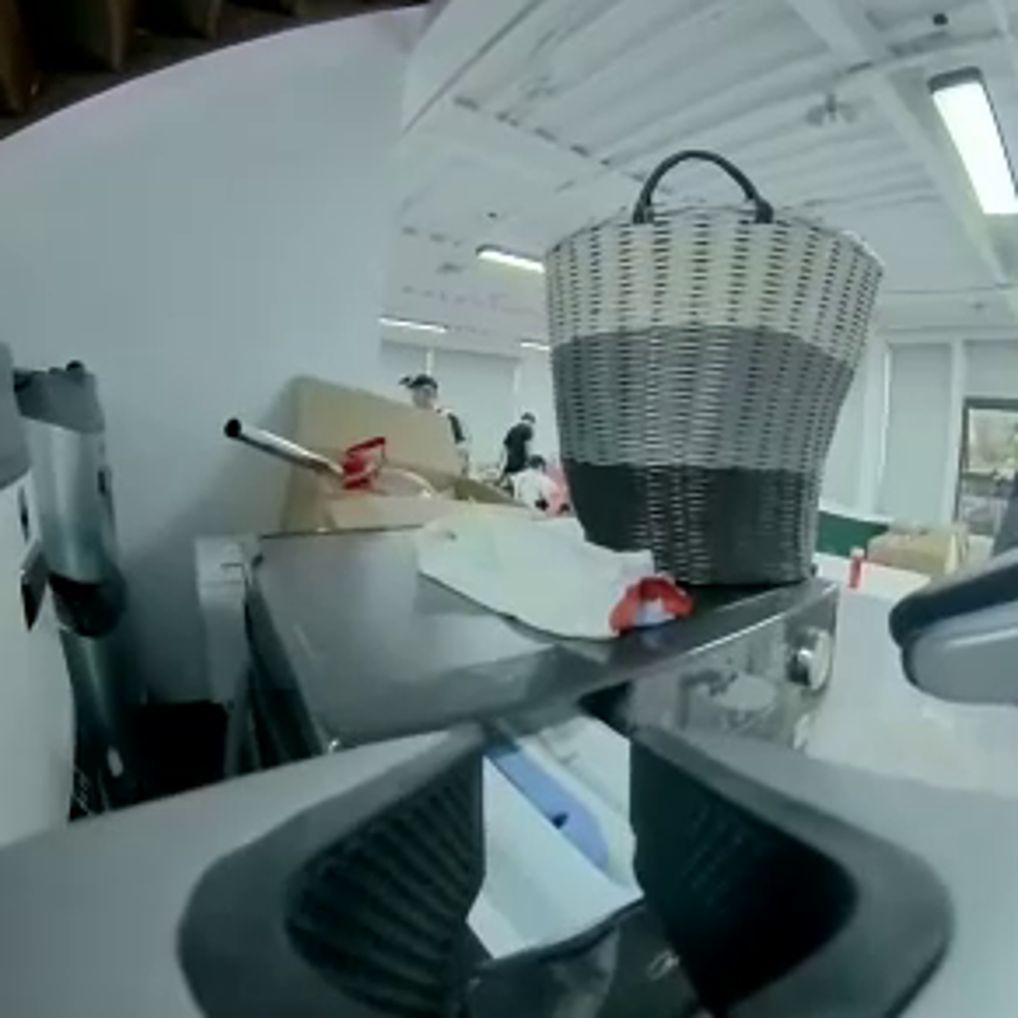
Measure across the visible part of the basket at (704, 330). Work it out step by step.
Physical size ≈ 36.5 cm
Edge pixels: (552, 334), (841, 402)
Size in pixels = √((841 − 552)² + (402 − 334)²) = 297 px
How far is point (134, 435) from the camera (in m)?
1.247
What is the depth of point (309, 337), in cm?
157.2
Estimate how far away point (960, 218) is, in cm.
242.3
